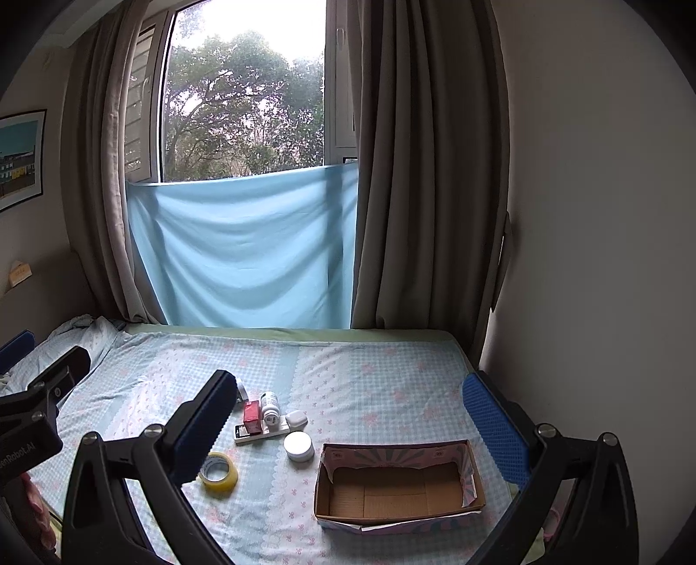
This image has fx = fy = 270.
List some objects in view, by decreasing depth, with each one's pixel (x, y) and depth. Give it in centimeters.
blue fabric sheet: [272, 249], 115.0 cm
grey curtain: [429, 88], 66.4 cm
white pill bottle: [271, 413], 62.2 cm
small red box: [252, 419], 59.5 cm
white power strip: [242, 436], 59.3 cm
white round container: [298, 446], 56.1 cm
yellow tape roll: [218, 473], 49.5 cm
open cardboard box: [364, 489], 48.3 cm

